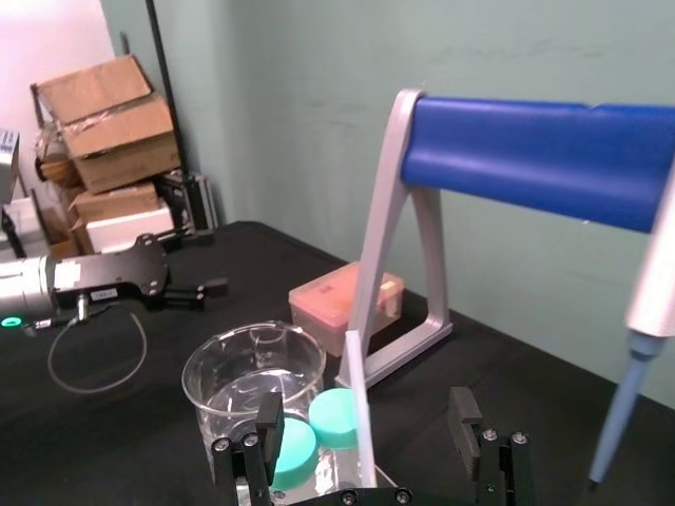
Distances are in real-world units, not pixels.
The spot at pixel 174,66 lies at a distance from the spot at pixel 641,191 of about 178.7 centimetres.
The estimated depth of the spot at pixel 641,191 from the camera is 22.9 centimetres.
The estimated distance from the spot at pixel 243,284 to the spot at pixel 140,385 is 22.6 centimetres.
Of the spot at pixel 243,284 and the spot at pixel 140,385, the camera is farther from the spot at pixel 243,284.
A string stretched from the spot at pixel 58,42 to the spot at pixel 126,364 would measure 231.1 centimetres.
The spot at pixel 126,364 is at a depth of 46.6 centimetres.
Of the spot at pixel 174,66 and the spot at pixel 58,42, nearest the camera position is the spot at pixel 174,66.
